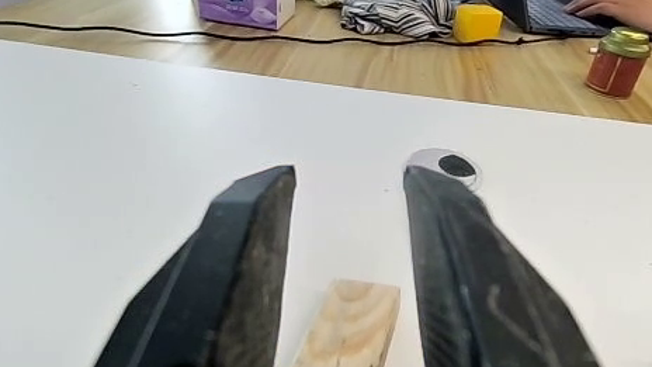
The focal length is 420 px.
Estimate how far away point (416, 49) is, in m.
0.554
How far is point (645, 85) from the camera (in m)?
0.511
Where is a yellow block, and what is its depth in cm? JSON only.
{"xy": [477, 23], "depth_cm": 59.1}
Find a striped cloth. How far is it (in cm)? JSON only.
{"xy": [402, 6], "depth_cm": 60.8}
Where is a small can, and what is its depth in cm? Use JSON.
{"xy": [624, 51], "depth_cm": 46.3}
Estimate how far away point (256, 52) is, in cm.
51.2
